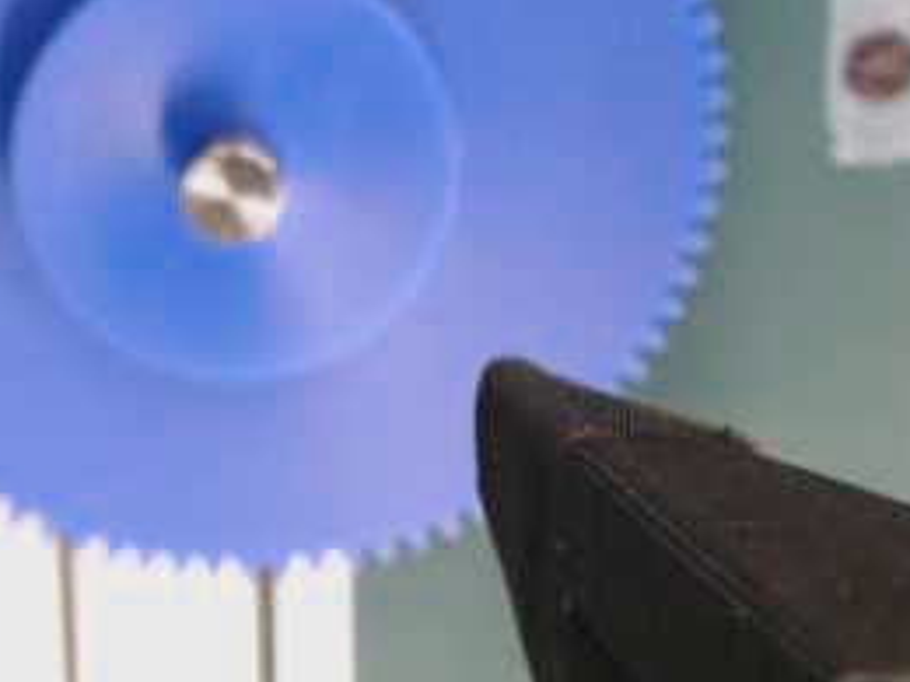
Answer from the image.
How wide does the shaft at (229, 187) measure?
To fit around the shaft at (229, 187), the fingers should spread 1.2cm.
What depth does the camera see the small gear at (502, 187) at?
The camera is separated from the small gear at (502, 187) by 28.5cm.
